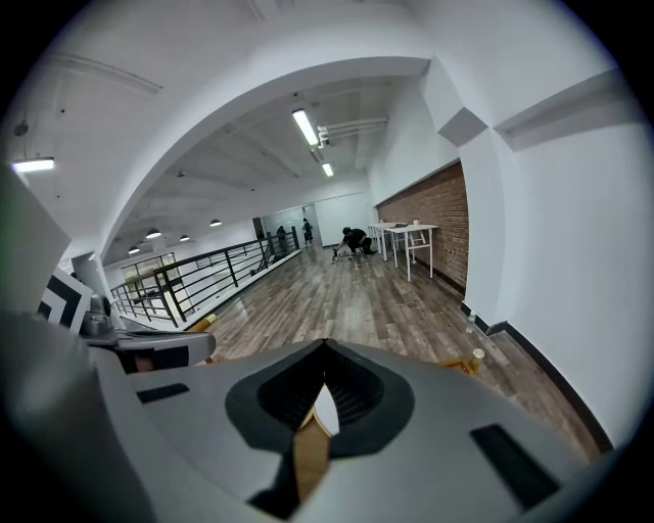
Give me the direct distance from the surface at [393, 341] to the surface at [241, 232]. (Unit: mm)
Roughly 5329 mm in a straight line.
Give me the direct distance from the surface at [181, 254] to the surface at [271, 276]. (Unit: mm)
Roughly 3847 mm in a straight line.
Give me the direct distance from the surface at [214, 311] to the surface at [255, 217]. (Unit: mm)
Roughly 3626 mm in a straight line.
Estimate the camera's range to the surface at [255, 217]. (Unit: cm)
I'd estimate 491.9 cm.
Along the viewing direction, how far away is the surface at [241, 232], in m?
4.826 m or so.
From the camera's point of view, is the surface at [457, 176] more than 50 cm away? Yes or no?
Yes
